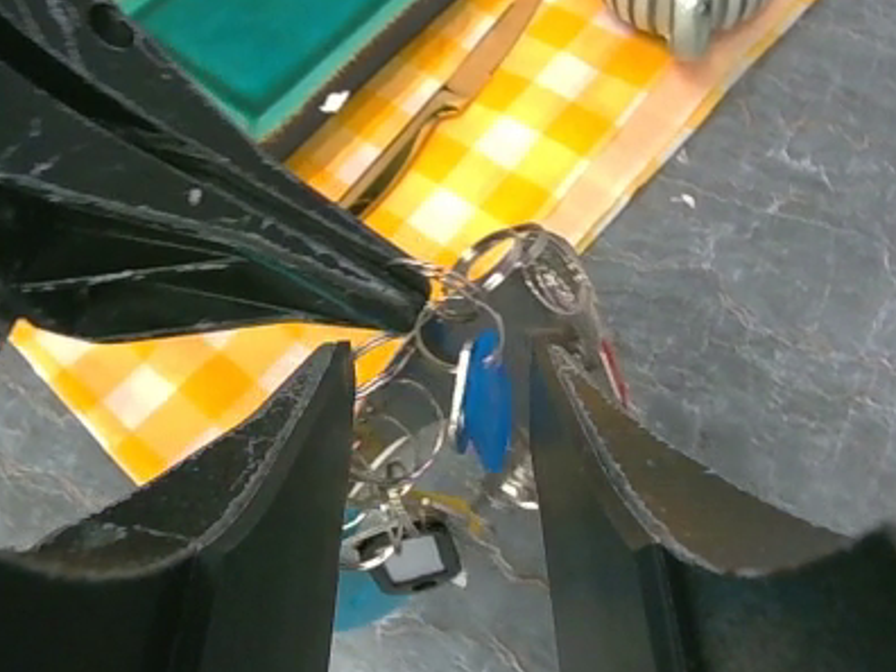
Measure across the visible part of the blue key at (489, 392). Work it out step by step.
Physical size ≈ 2.7 cm
Edges: (480, 464), (497, 331)
Size in the image = √((497 - 480)² + (464 - 331)²) = 134 px
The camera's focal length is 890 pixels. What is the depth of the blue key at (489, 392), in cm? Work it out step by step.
Distance = focal length · physical size / size in the image = 890 · 2.7 / 134 = 17.9 cm
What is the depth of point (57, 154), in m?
0.146
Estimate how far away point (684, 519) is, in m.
0.078
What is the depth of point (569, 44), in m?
0.477
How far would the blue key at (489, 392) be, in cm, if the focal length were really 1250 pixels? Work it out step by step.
Distance = focal length · physical size / size in the image = 1250 · 2.7 / 134 = 25.2 cm
